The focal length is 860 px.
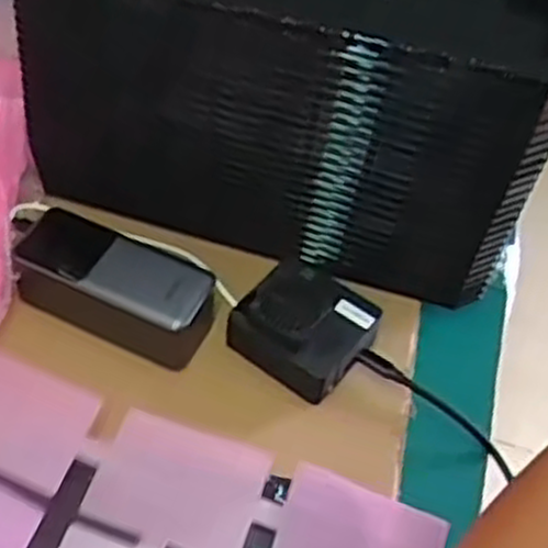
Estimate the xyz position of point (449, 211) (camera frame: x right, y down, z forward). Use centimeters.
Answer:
(13.6, -4.9, 68.7)

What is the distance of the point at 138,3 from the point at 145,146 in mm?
121

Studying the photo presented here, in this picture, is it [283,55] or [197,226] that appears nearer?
[283,55]

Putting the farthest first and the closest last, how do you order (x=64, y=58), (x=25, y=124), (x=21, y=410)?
(x=25, y=124) > (x=64, y=58) > (x=21, y=410)

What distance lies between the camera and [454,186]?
0.67m

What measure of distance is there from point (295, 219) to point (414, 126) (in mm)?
110

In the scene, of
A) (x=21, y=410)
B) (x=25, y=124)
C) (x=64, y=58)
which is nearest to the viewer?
(x=21, y=410)

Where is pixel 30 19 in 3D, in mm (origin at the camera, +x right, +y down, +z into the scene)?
(-154, -162, 530)

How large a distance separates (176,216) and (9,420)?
0.23 m

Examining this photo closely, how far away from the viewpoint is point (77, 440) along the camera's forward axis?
0.48 metres

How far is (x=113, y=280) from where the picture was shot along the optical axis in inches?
21.20

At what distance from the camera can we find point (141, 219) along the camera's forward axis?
0.64 metres

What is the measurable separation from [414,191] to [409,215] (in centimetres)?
2.5

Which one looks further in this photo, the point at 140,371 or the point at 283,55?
the point at 140,371

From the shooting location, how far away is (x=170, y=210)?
646 mm

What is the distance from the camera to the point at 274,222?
65.1 centimetres

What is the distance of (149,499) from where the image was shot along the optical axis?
470 millimetres

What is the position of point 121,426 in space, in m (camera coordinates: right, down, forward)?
(-0.089, 0.089, 0.493)

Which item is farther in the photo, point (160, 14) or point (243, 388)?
point (243, 388)

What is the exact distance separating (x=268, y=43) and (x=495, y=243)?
0.654 feet

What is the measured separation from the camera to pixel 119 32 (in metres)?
0.53

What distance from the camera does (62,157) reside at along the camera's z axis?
61.4 centimetres

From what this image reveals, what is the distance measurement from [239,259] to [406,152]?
14.3 cm
